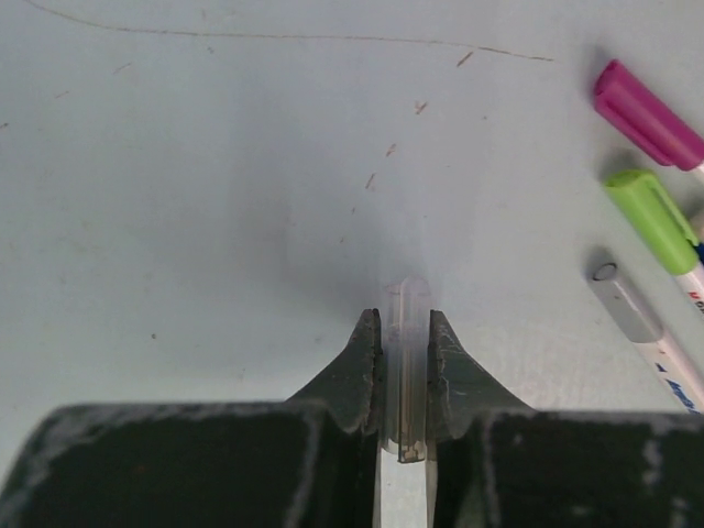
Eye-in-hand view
**The cap seen at (627, 105): how long?**
Estimated 4.2 centimeters.

**What is the depth value of the cap seen at (627, 105)?**
Maybe 14.2 centimeters.

